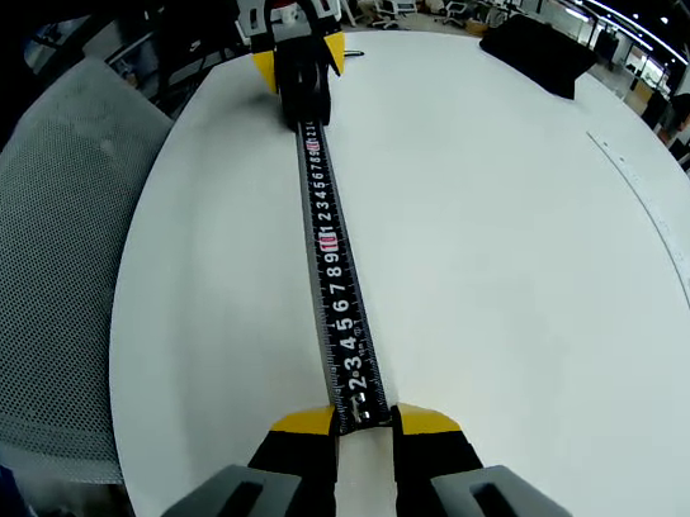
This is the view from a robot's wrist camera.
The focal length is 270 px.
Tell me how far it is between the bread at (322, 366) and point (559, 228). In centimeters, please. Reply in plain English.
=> I'd need a view that shows the bread, and this one doesn't.
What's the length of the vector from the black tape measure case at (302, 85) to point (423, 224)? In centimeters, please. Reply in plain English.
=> roughly 16.3 centimeters
